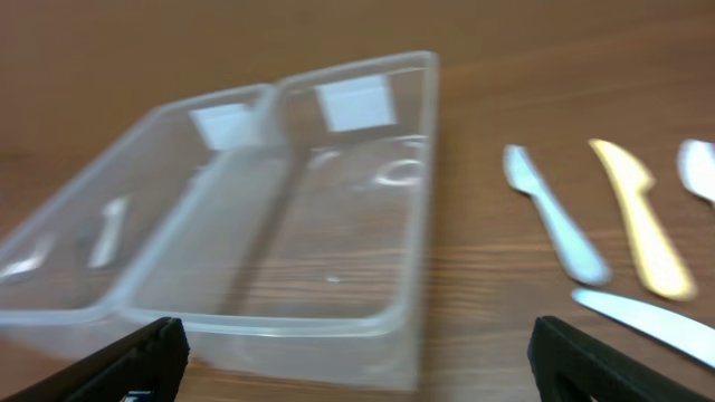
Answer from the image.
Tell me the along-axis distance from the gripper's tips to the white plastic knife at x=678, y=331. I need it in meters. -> 0.089
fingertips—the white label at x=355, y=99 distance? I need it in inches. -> 14.4
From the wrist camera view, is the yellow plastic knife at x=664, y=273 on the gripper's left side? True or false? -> False
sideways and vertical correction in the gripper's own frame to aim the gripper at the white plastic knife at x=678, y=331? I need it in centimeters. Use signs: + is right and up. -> (+18.9, -8.6)
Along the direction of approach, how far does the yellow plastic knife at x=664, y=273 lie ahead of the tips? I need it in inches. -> 5.0
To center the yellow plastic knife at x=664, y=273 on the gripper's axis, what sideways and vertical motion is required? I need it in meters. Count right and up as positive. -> (+0.205, -0.072)
